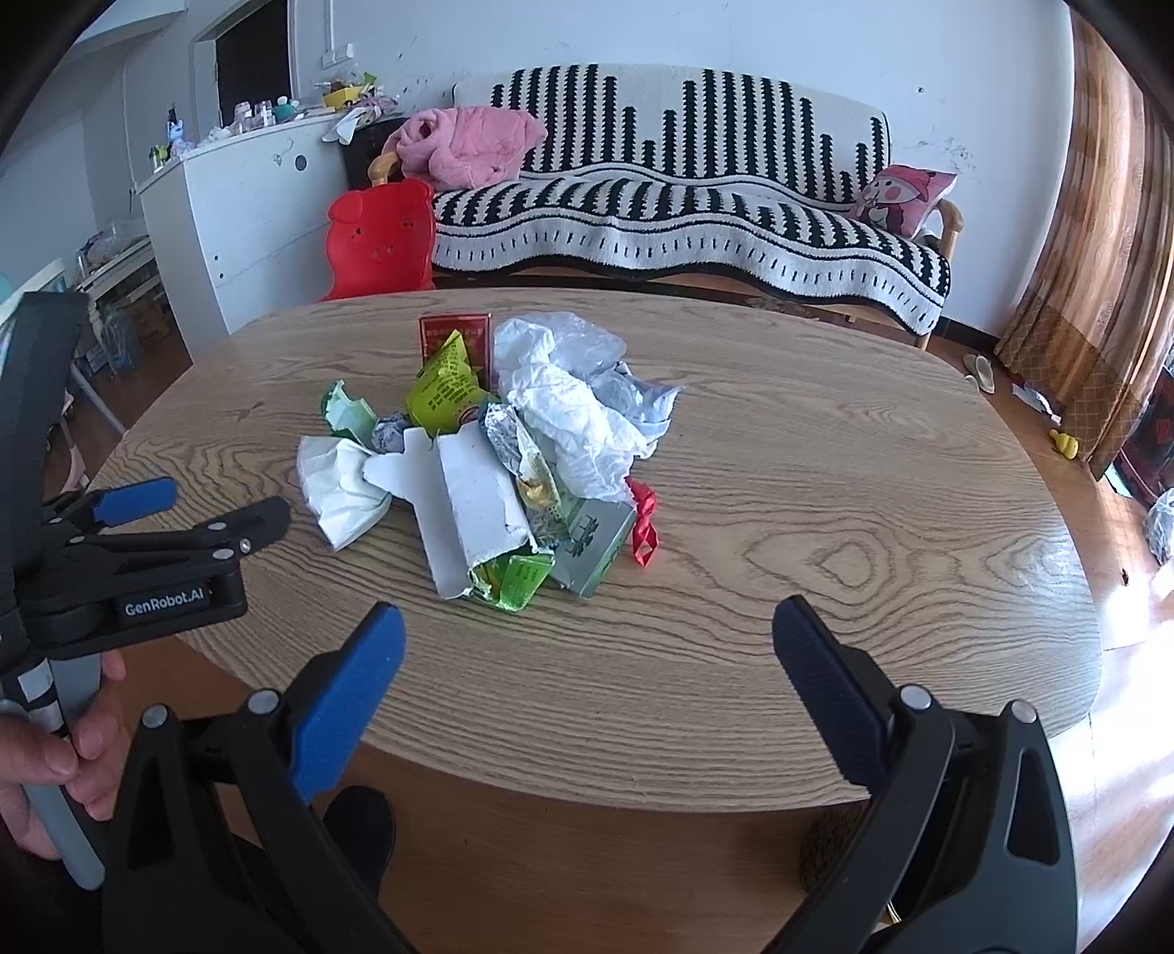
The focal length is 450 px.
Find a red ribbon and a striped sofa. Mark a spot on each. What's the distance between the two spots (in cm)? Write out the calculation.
Red ribbon: at (644, 522), depth ~ 25.6 cm
Striped sofa: at (690, 191), depth ~ 98.5 cm
Difference in the image plane ~ 82.2 cm
Depth difference = 98.5 - 25.6 = 72.9 cm
Straight-line distance = sqrt(difference in the image plane**2 + depth difference**2) = sqrt(82.2**2 + 72.9**2) = 109.9 cm
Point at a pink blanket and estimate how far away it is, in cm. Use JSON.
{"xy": [470, 144], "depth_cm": 107.8}
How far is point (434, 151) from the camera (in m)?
1.00
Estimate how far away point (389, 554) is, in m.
0.27
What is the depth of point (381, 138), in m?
1.20
